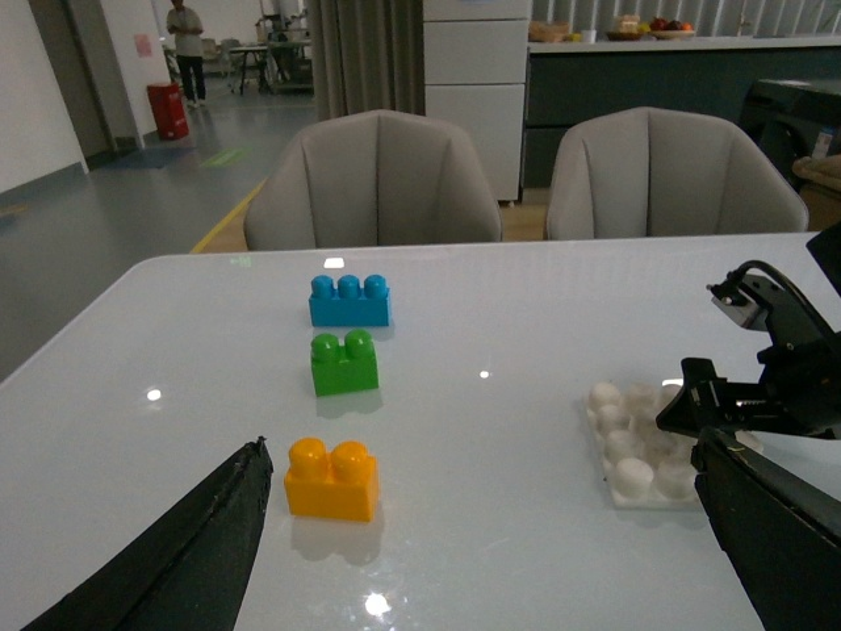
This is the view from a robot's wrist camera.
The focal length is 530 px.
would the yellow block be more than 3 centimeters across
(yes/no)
yes
